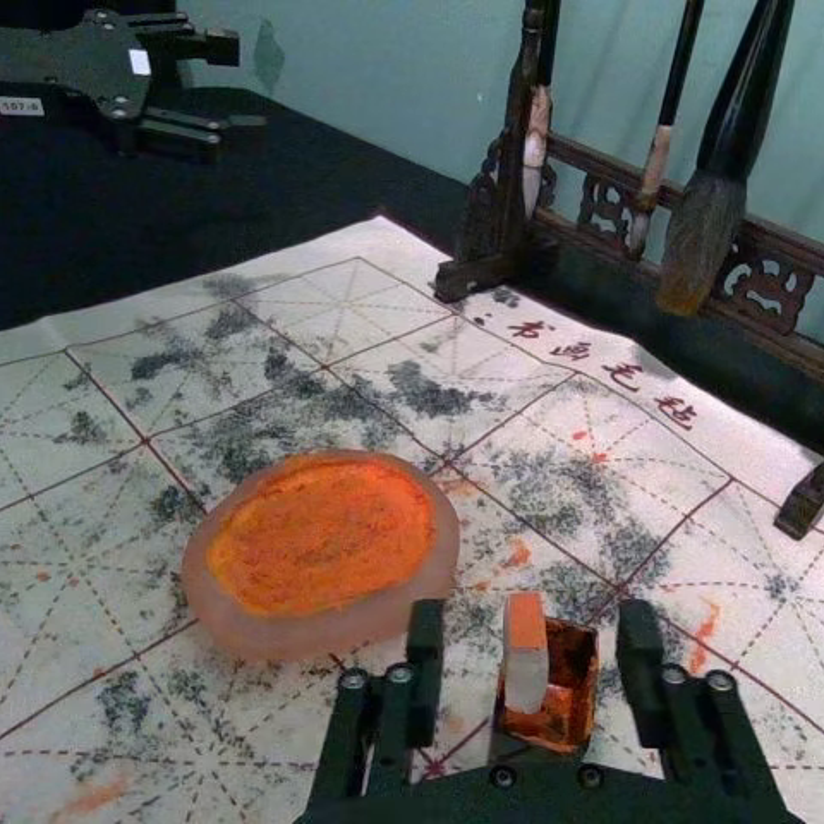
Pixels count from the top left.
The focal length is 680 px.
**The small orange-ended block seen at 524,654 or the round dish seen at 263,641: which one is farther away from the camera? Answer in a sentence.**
Between the small orange-ended block seen at 524,654 and the round dish seen at 263,641, the object deeper in the scene is the round dish.

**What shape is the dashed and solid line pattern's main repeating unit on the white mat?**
The solid lines form a grid of squares.

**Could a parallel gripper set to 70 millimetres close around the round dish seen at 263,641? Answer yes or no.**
No.

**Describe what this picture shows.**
A robot gripper is over a stained, gridded white calligraphy mat holding an orange-filled dish and a small open box with a block in it, with brushes hanging from a dark carved rack and another robot arm in the background.

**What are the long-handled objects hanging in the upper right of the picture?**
They are calligraphy brushes.

